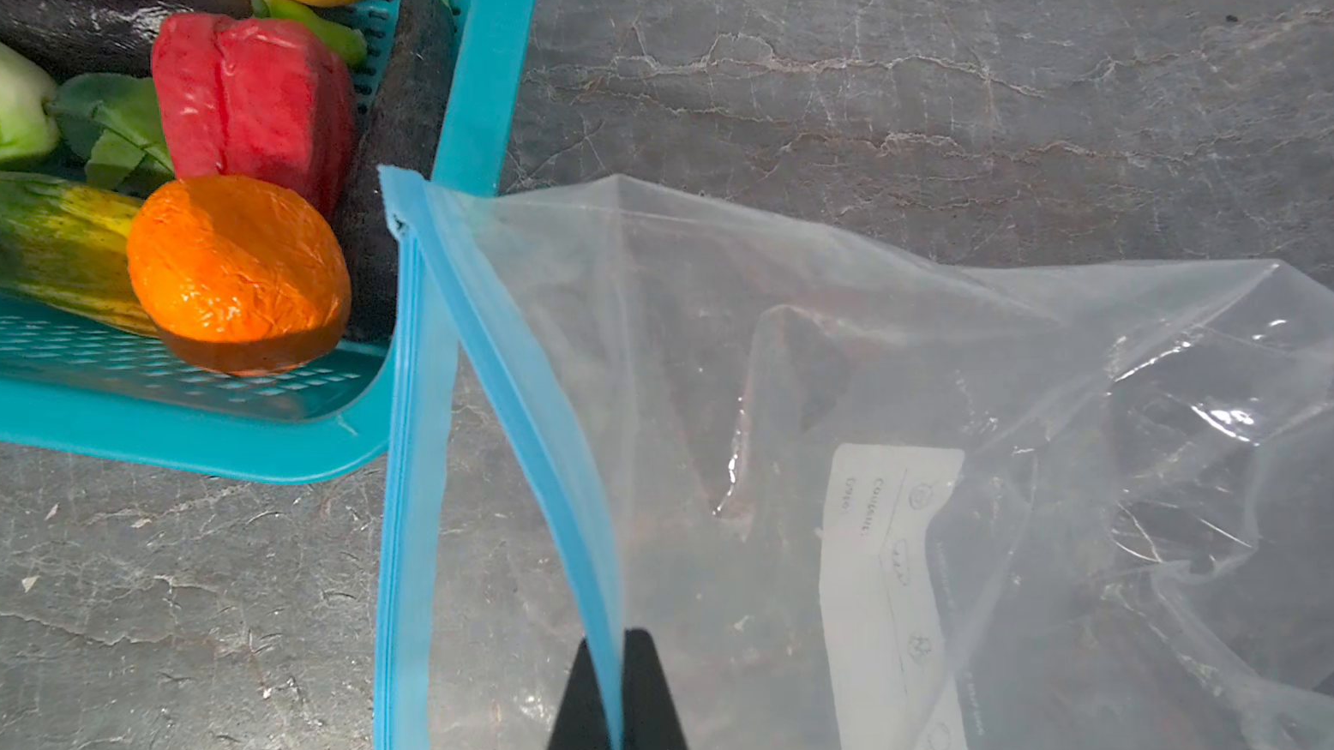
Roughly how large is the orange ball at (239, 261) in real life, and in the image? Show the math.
Physical span ≈ 5.6 cm
Edges: (239, 177), (239, 375)
Span in the image = 375 − 177 = 198 px
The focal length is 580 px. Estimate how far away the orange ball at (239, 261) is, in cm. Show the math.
Depth = focal length × physical span ÷ span in the image = 580 × 5.6 ÷ 198 = 16.4 cm
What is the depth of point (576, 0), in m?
0.275
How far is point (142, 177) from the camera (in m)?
0.217
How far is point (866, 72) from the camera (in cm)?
28.2
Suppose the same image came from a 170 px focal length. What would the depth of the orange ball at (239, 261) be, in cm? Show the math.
Depth = focal length × physical span ÷ span in the image = 170 × 5.6 ÷ 198 = 4.8 cm
